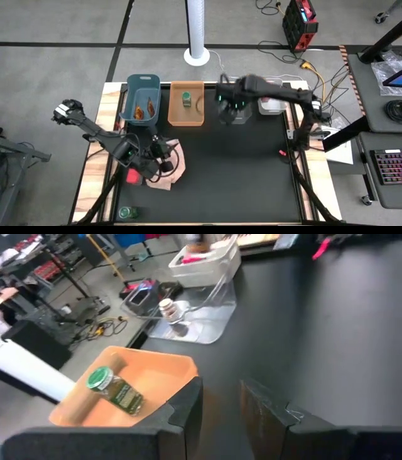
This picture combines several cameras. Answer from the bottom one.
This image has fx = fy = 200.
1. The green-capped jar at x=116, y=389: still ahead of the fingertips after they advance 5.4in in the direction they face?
Yes.
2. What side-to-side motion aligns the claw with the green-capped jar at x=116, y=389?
Maybe 0.161m to the left.
